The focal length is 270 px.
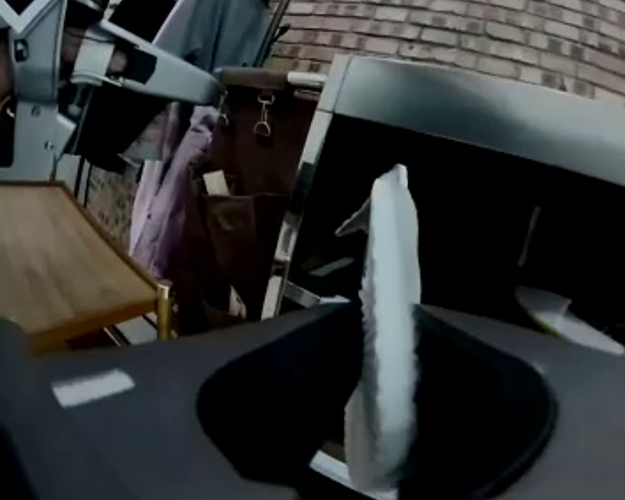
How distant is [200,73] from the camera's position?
170 millimetres

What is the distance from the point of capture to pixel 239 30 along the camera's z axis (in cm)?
61.2

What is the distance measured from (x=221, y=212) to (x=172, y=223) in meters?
0.33

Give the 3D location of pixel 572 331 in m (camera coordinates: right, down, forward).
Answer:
(0.367, 0.154, 0.290)

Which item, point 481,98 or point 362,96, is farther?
point 362,96

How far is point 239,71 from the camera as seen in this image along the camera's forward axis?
36.6 cm

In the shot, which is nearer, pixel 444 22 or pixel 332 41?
pixel 444 22

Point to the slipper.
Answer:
(389, 320)

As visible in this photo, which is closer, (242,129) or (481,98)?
(481,98)

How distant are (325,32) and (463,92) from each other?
2.599 feet

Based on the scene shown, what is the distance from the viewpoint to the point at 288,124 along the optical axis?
0.36 metres

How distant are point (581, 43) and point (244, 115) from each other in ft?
3.04

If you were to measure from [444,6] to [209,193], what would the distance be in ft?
2.77

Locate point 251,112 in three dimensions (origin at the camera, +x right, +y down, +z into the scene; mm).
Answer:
(-104, -207, 387)

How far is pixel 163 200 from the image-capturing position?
23.91 inches

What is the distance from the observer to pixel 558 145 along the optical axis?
0.16 m

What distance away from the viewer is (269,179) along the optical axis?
15.66 inches

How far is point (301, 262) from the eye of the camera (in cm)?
35.7
